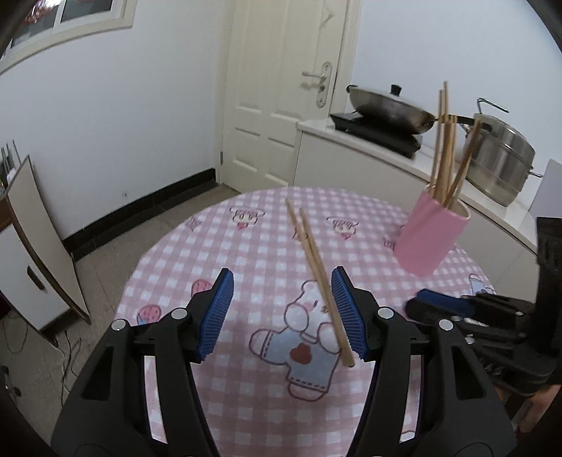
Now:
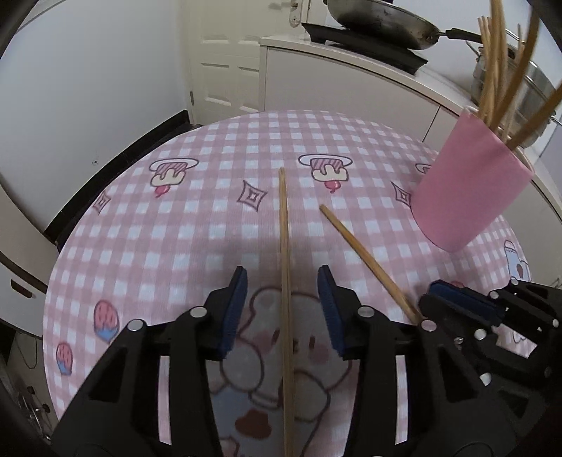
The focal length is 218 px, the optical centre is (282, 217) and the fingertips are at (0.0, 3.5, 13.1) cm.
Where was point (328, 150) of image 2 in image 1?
[344, 215]
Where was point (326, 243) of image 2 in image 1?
[342, 263]
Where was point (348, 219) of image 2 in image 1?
[354, 253]
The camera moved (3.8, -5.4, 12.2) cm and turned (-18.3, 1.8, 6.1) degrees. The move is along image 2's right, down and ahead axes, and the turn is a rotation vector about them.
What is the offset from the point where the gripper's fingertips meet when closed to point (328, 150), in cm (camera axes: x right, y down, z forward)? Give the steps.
In image 1: (344, 215)
Lens distortion: too large to triangulate
Depth by eye: about 21.7 cm
Right of the camera: about 4.8 cm
Down from the camera: about -6.9 cm
Offset = (right, down, depth) - fingertips = (4.8, -6.9, 21.7) - (0.0, 3.5, 13.1) = (4.8, -10.4, 8.6) cm
Would closing now pinch that exact spot? no
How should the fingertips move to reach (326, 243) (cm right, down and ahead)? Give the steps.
In image 1: (342, 263)
Lens distortion: too large to triangulate
Depth by eye: about 15.3 cm
Right of the camera = (x - centre x) * depth / focal length = (326 - 282) * 15.3 / 218 = 3.1 cm
Down from the camera = (y - centre y) * depth / focal length = (243 - 217) * 15.3 / 218 = 1.8 cm
Offset = (right, down, depth) - fingertips = (3.1, 1.8, 15.3) - (0.0, 3.5, 13.1) = (3.1, -1.7, 2.2) cm
Would closing now pinch that exact spot? no
